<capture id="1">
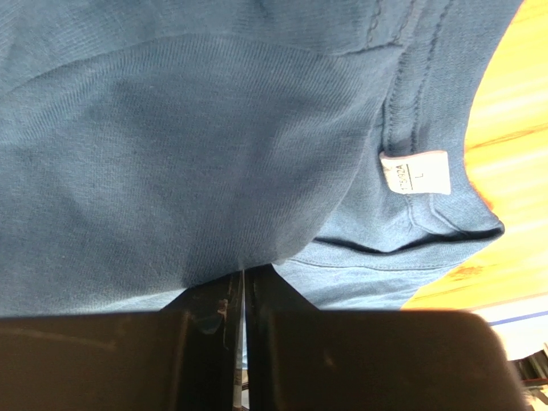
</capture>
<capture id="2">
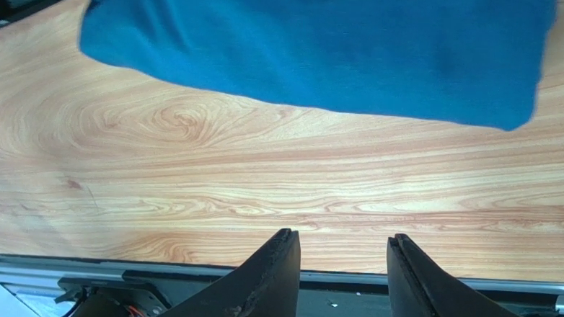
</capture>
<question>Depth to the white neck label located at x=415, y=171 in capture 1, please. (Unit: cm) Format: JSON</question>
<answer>{"answer_cm": 12.9}</answer>
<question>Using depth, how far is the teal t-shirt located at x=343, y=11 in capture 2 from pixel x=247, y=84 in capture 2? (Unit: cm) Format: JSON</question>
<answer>{"answer_cm": 8.0}</answer>
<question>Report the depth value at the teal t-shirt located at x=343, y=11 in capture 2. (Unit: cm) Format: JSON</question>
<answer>{"answer_cm": 23.6}</answer>
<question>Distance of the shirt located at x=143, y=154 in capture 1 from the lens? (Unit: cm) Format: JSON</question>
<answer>{"answer_cm": 9.5}</answer>
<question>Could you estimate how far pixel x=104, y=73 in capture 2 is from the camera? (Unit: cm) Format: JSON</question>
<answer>{"answer_cm": 35.5}</answer>
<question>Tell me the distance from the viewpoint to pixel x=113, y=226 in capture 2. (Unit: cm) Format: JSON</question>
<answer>{"answer_cm": 51.6}</answer>
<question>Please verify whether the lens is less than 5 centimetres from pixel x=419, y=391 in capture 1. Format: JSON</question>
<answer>{"answer": true}</answer>
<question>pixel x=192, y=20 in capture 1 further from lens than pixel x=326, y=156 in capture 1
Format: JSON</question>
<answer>{"answer": false}</answer>
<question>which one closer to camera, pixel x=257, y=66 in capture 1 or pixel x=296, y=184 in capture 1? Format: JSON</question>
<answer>{"answer": "pixel x=257, y=66 in capture 1"}</answer>
